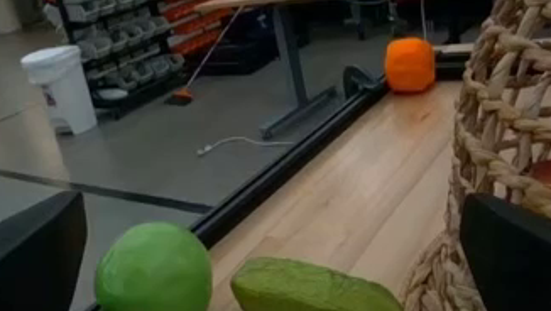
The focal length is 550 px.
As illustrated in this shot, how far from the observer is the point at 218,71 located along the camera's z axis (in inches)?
177.85

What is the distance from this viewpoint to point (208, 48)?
4.573 metres

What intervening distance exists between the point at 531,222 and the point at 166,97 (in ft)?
13.748

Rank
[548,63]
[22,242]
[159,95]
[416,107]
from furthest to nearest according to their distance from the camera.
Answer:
[159,95] → [416,107] → [548,63] → [22,242]

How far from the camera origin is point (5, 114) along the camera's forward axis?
4.478 metres

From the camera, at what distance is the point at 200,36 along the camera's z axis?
14.965 ft

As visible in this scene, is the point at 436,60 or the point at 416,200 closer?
the point at 416,200

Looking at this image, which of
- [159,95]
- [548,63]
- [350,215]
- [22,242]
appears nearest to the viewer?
[22,242]

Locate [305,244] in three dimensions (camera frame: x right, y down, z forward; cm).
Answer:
(2.4, 7.5, 47.2)

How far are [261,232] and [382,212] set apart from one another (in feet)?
0.361

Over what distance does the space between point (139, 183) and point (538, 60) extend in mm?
2689

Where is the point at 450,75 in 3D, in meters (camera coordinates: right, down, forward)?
(0.250, -0.116, 0.801)

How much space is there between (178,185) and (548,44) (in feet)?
8.278

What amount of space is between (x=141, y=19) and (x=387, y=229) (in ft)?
13.356

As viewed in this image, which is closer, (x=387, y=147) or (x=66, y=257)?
(x=66, y=257)

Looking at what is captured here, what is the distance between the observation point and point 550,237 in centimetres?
8.8

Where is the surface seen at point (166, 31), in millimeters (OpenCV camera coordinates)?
(-884, -1004, 4326)

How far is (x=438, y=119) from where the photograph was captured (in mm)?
666

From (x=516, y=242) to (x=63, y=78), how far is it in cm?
379.5

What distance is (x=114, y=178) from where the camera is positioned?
288.0 centimetres

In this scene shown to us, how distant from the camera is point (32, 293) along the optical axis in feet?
0.269

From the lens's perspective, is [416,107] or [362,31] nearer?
[416,107]

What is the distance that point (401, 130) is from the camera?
2.141ft
